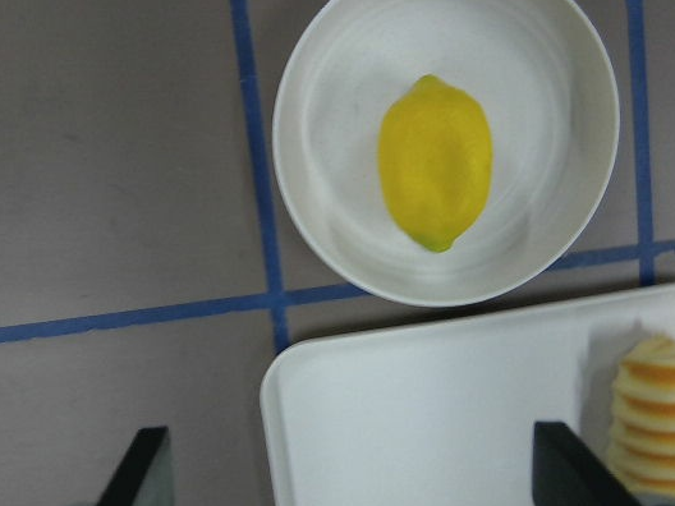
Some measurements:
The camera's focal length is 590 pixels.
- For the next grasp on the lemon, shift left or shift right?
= right
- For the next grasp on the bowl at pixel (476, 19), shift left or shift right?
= right
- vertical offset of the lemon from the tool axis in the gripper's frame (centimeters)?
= up: 8.4
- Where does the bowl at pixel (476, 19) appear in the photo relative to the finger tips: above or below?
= above
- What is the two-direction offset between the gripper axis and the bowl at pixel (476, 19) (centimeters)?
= right: 8.8, up: 15.5
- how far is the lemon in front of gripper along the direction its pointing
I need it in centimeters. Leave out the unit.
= 15.0
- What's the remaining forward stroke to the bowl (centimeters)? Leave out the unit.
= 20.5
